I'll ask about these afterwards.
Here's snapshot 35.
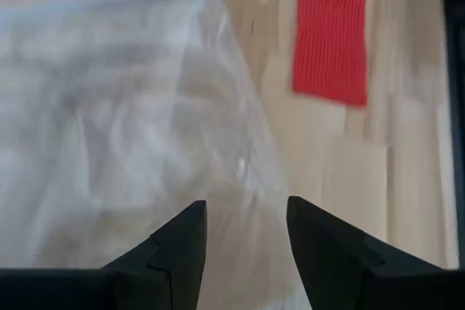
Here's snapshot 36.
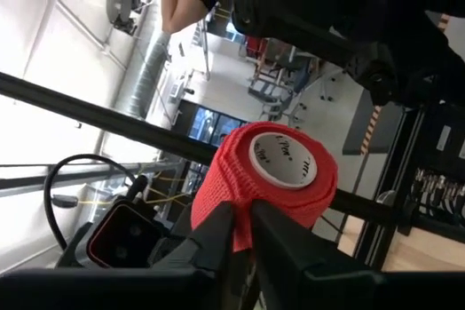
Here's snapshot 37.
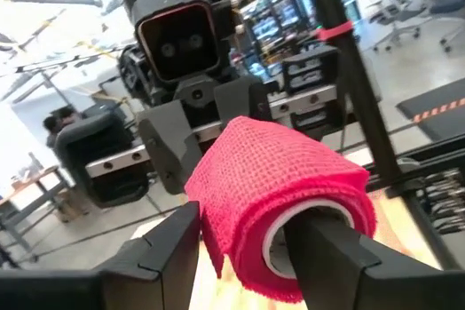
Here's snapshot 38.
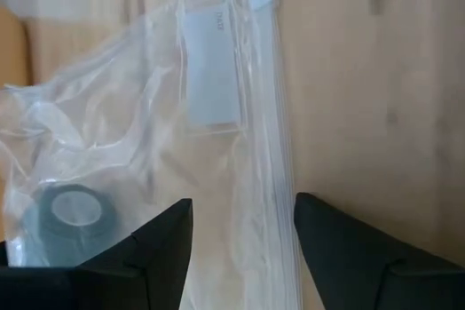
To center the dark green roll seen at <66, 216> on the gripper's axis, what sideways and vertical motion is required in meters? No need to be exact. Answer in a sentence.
Lining the jaws up with the dark green roll seen at <66, 216> requires a translation of 0.12 m to the left and 0.05 m down.
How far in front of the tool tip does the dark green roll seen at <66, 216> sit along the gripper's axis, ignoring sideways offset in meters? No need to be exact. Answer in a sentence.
The approach-axis offset between the TCP and the dark green roll seen at <66, 216> is 0.09 m.
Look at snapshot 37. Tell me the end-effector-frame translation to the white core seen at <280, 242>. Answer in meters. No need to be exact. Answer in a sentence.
To touch the white core seen at <280, 242>, the robot must shift its gripper 0.01 m to the right, 0.00 m down and 0.02 m back.
